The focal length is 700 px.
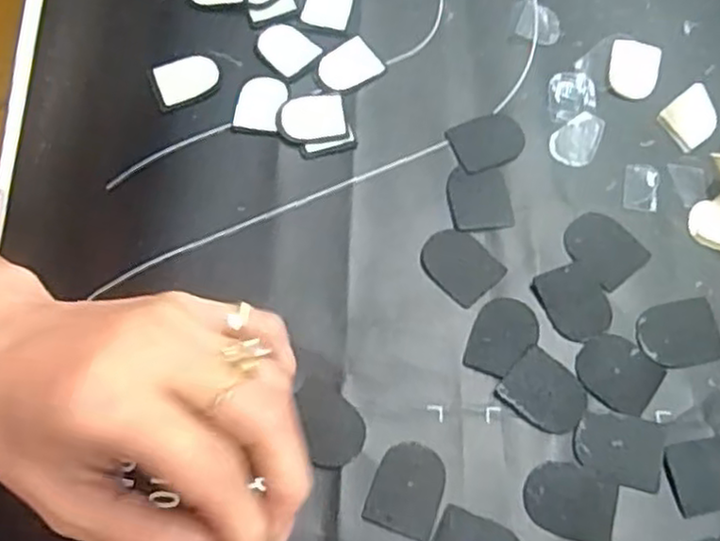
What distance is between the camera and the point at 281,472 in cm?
20.2

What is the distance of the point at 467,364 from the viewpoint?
0.30 meters

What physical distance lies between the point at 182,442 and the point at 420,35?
254 mm

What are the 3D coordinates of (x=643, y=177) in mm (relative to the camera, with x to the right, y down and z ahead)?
(134, -44, 333)

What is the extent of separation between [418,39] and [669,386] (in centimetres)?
20.7

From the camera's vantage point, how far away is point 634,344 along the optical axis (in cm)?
30.0

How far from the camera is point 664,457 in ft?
0.94

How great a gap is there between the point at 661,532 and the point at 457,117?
0.20m

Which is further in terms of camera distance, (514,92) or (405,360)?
(514,92)

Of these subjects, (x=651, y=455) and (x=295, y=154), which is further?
(x=295, y=154)

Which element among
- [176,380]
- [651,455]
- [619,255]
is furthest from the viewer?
[619,255]

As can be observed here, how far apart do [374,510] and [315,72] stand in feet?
0.69

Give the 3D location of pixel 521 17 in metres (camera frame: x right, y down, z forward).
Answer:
(0.084, -0.131, 0.365)

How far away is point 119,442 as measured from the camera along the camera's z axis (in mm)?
187

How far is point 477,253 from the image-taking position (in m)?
0.32

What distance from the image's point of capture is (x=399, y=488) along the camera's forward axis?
0.28 metres

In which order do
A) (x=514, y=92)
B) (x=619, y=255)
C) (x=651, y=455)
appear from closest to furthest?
(x=651, y=455) < (x=619, y=255) < (x=514, y=92)

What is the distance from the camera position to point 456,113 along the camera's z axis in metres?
0.34

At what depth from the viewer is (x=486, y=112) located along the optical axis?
348 millimetres

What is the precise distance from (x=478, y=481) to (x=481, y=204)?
0.12m

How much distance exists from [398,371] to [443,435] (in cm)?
3.2

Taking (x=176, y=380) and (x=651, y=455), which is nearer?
(x=176, y=380)

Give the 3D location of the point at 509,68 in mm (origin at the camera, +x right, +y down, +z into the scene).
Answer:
(75, -102, 354)
